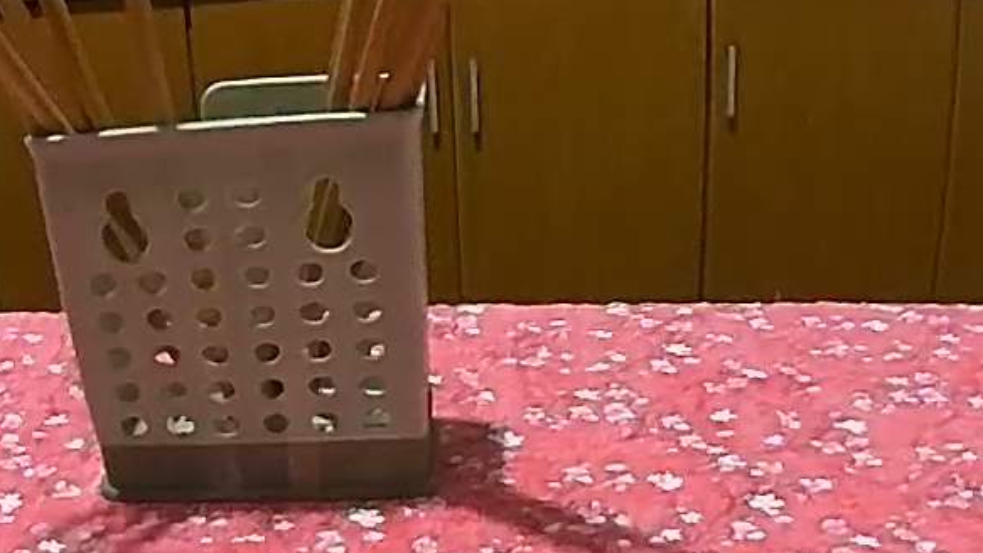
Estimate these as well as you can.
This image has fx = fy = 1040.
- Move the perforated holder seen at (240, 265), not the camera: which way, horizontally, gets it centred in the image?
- right
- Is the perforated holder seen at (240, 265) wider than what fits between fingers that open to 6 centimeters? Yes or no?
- yes
